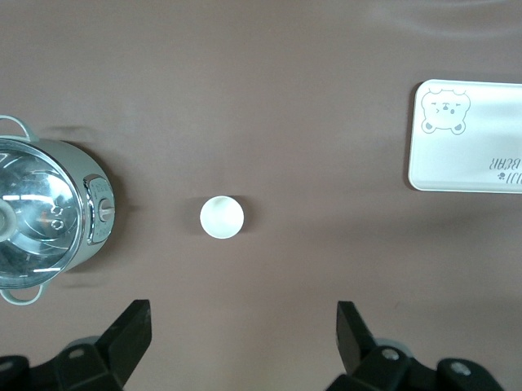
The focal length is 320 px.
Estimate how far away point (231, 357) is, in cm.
68.6
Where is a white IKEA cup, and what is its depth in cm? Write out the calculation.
Pixel: (222, 216)
Endpoints: (200, 217), (243, 217)
Apparent size = 243 − 200 = 43 px
Real size ≈ 7.7 cm
Depth = focal length × real size ÷ apparent size = 320 × 7.7 ÷ 43 = 57.3 cm
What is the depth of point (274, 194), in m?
0.65
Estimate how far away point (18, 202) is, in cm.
54.5
